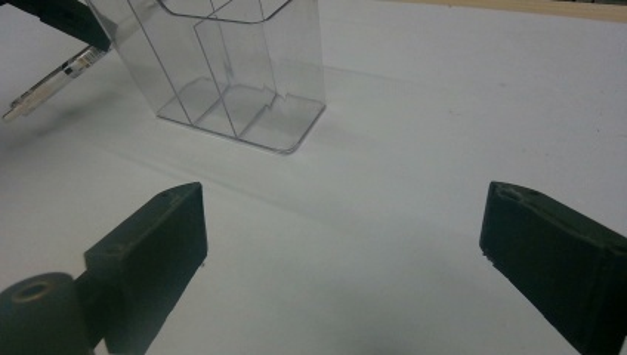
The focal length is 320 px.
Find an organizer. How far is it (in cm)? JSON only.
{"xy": [229, 67], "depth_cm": 17.4}
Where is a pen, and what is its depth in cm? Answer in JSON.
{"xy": [48, 83], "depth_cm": 23.5}
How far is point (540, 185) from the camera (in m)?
0.176
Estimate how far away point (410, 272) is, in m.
0.153
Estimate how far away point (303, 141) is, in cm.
21.9
